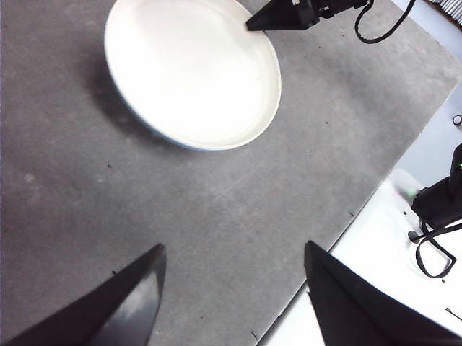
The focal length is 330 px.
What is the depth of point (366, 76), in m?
0.644
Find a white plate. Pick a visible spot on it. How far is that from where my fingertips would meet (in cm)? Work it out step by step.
Where the fingertips would meet: at (239, 252), depth ≈ 12.3 cm
White plate: at (199, 77), depth ≈ 42.1 cm
Forward = object depth - fingertip depth = 42.1 - 12.3 = 29.8 cm
Right of the fingertips ≈ -4.8 cm
Down from the fingertips ≈ -15.3 cm
Straight-line distance = √(forward² + right² + down²) = √(29.8² + (-4.8)² + (-15.3)²) = 33.8 cm
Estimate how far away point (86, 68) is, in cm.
43.1
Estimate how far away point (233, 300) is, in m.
0.358
